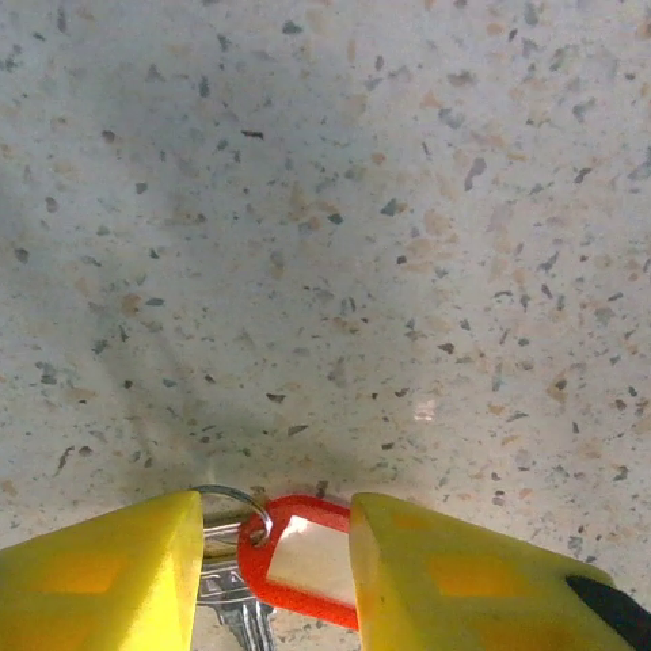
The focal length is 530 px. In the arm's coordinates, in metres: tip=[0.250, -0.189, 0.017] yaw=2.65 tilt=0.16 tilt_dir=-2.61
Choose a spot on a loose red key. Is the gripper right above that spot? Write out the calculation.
Loose red key: pixel (303, 563)
Where the gripper would land: (272, 493)
Offset right in the image: about 0.006 m
Offset up in the image: about -0.015 m
Image right, in the arm's axes = (cos(yaw), sin(yaw)) = (cos(2.65), sin(2.65)) = (-0.882, 0.472)
Image up, in the arm's axes = (-sin(yaw), cos(yaw)) = (-0.472, -0.882)
Move = offset right * image right + offset up * image up = 0.006 * (-0.882, 0.472) + (-0.015) * (-0.472, -0.882) = (0.002, 0.016) m
Target = tip + move = (0.250, -0.189) + (0.002, 0.016) = (0.252, -0.173) m
Length of the move = sqrt(0.002^2 + 0.016^2) = 0.016 m
Lined up (within 0.02 m)? 0.016 < 0.02, so yes
